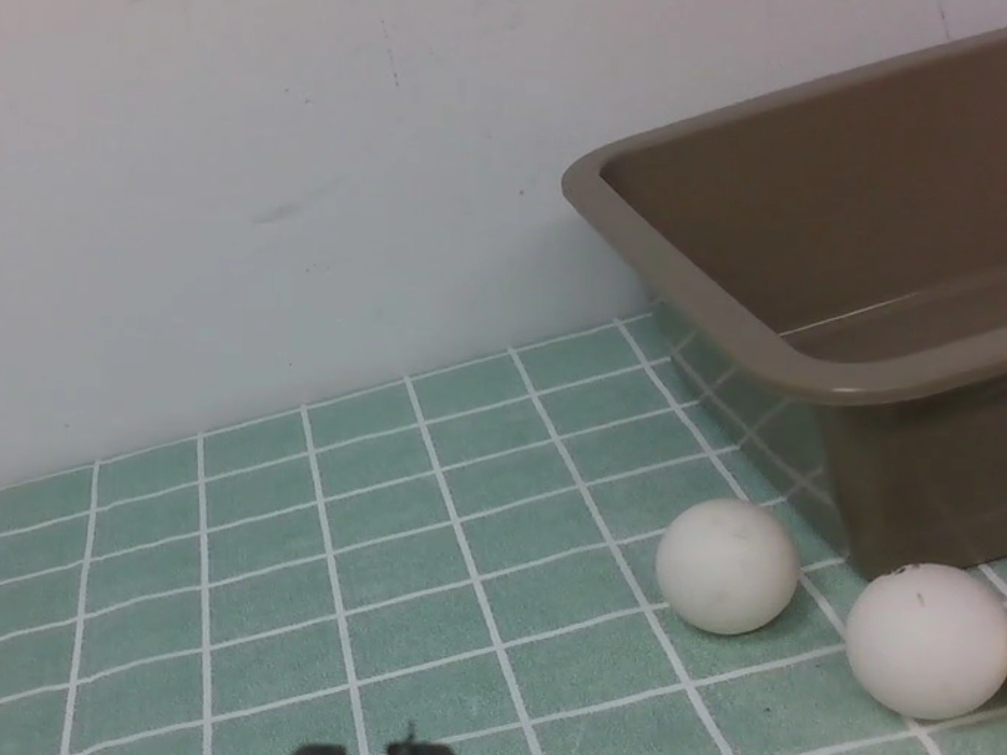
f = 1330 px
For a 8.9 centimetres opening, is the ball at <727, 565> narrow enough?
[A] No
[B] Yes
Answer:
B
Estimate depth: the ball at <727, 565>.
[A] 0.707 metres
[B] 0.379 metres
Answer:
B
